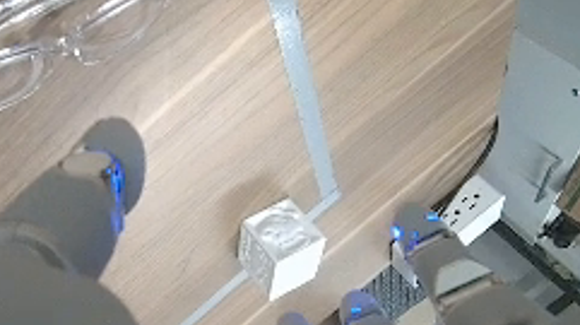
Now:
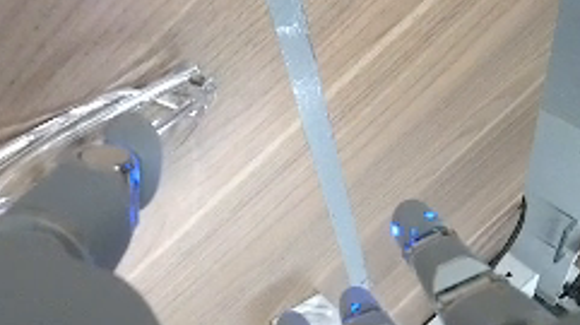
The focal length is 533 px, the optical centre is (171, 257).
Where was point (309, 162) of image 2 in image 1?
[278, 60]
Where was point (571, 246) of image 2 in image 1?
[553, 186]
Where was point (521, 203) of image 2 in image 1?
[493, 124]
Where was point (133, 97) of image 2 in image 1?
out of view
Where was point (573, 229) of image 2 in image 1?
[557, 169]
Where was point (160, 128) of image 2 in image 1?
[130, 9]
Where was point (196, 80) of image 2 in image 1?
out of view
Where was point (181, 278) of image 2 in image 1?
[153, 167]
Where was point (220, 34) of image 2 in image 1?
out of view
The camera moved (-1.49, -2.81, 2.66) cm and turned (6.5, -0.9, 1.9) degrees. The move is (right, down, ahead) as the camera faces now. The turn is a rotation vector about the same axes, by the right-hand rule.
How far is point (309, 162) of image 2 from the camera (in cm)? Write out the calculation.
Match in image 1: (278, 60)
Lens distortion: small, but non-square pixels can throw off triangulation
Estimated depth ≈ 35.5 cm
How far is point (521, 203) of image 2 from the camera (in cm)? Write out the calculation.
Match in image 1: (493, 124)
Lens distortion: small, but non-square pixels can throw off triangulation
Estimated depth ≈ 61.9 cm
